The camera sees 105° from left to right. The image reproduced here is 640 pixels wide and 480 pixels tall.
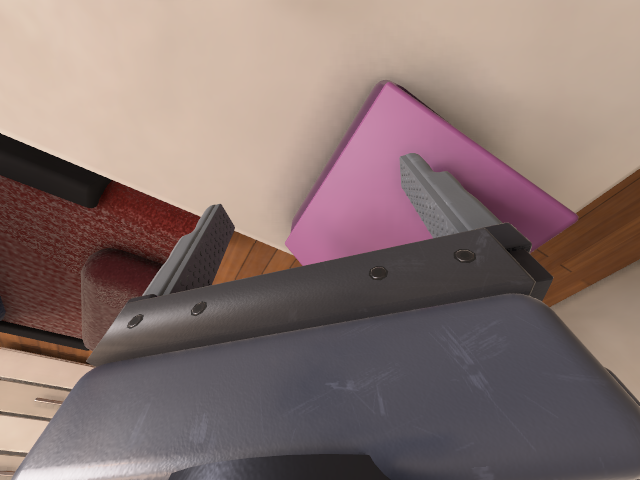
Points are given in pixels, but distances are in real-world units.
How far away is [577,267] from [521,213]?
6.207 feet

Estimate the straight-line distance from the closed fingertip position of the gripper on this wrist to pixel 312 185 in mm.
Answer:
97

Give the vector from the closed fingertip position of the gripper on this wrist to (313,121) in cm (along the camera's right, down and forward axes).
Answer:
(0.1, -7.3, 5.7)

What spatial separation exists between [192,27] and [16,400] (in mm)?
2744

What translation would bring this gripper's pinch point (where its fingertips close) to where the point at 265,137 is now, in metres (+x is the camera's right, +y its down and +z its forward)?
(-0.042, -0.063, 0.065)

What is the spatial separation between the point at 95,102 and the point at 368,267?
0.267 meters

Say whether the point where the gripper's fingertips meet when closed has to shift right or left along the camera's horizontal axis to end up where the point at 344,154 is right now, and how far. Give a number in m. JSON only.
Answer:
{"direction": "right", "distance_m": 0.024}

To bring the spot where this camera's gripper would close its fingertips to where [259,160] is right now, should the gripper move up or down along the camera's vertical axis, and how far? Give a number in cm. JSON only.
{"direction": "up", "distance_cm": 4.7}

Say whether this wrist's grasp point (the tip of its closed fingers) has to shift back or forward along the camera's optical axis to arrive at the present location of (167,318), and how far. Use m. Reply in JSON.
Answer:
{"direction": "back", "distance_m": 0.084}

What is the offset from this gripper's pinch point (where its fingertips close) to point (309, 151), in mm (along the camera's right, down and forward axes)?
(-3, -53, 73)

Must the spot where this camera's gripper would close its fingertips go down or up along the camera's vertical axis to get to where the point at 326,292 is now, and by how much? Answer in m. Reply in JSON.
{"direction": "down", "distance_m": 0.041}

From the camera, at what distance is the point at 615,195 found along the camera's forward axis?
3.710ft

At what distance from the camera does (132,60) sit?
184mm

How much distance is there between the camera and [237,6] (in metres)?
0.166

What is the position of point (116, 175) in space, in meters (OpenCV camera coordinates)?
(-0.198, -0.063, 0.240)

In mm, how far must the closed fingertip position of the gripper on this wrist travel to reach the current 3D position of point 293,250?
89

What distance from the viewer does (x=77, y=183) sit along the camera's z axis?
398mm

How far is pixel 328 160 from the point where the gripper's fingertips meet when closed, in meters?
0.092

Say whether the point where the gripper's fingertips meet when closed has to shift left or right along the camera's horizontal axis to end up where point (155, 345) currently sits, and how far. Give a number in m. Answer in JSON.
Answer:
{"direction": "left", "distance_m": 0.036}

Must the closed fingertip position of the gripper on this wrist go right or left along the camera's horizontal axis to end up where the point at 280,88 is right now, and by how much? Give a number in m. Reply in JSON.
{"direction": "left", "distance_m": 0.025}
